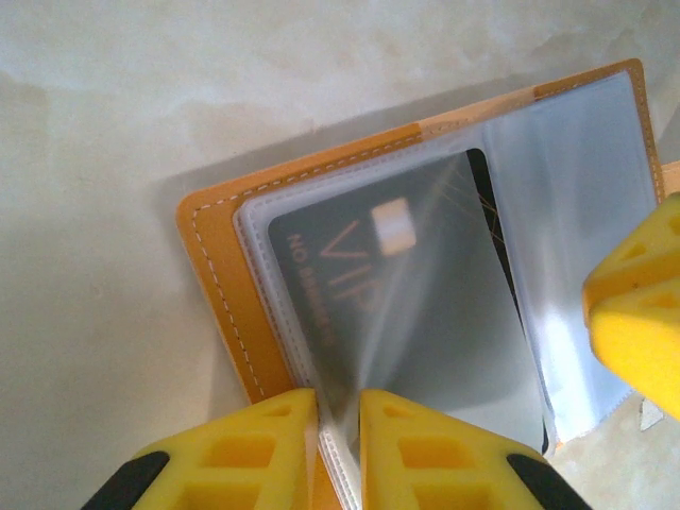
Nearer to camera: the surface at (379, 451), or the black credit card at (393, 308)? surface at (379, 451)
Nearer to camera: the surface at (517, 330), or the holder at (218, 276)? holder at (218, 276)
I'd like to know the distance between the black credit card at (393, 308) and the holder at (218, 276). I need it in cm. 4.1
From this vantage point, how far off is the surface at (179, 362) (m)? 0.086
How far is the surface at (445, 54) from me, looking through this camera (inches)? 4.6
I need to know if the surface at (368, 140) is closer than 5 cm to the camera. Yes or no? no
